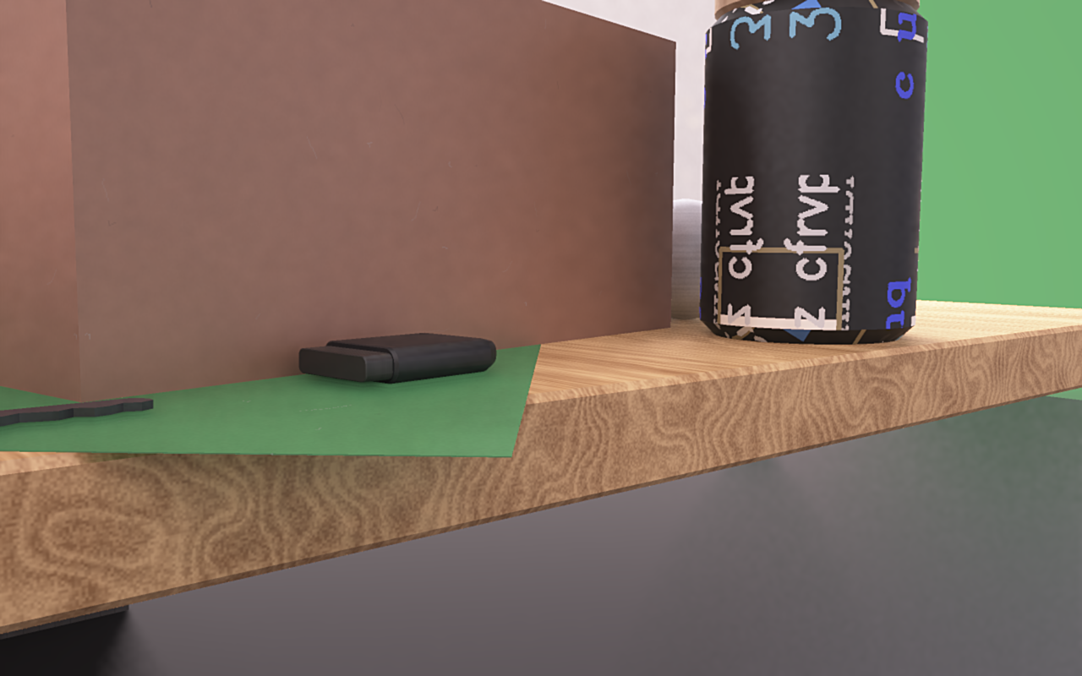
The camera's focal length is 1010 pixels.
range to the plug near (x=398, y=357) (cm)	25.6
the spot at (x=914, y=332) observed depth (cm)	41.9
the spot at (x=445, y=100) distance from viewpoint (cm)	31.4
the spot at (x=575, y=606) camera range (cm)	191.8
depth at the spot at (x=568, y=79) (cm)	36.3
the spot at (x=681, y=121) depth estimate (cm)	445.3
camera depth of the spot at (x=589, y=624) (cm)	183.0
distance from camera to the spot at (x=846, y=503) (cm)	268.5
